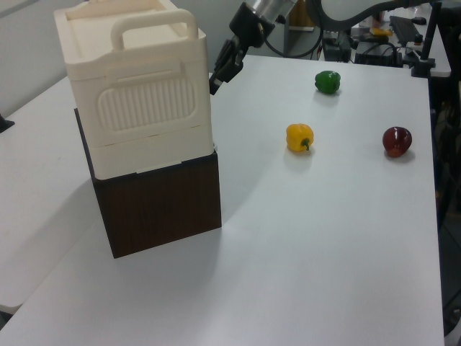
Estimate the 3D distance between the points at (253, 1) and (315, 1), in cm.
13.0
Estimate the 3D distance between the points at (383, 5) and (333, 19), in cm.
8.1
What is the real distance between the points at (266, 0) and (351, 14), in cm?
15.9
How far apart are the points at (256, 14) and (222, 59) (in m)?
0.107
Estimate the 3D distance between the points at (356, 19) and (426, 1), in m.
0.112
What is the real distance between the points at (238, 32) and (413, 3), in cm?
30.1
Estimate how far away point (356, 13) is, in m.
0.693
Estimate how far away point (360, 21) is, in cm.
70.9
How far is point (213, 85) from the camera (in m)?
0.882
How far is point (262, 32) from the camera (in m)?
0.811
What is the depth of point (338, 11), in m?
0.688
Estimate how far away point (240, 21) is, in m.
0.809
